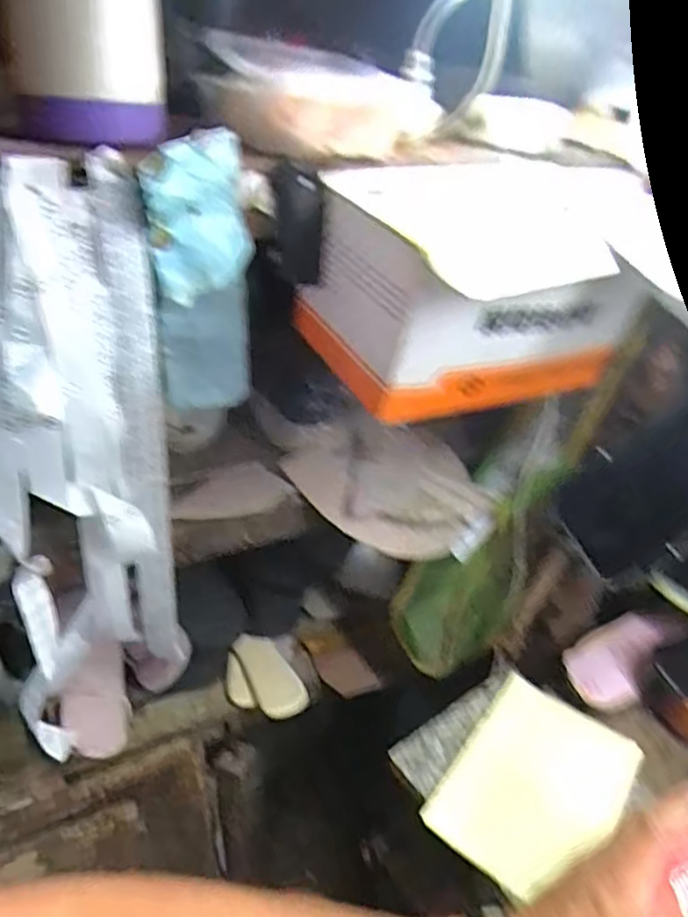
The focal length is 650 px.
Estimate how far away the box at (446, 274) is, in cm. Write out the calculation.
Opposite edges: (297, 294), (639, 294)
True size ≈ 23.2 cm
Apparent size = 639 - 297 = 342 px
Distance from the camera = focal length · true size / apparent size = 650 · 23.2 / 342 = 44.1 cm
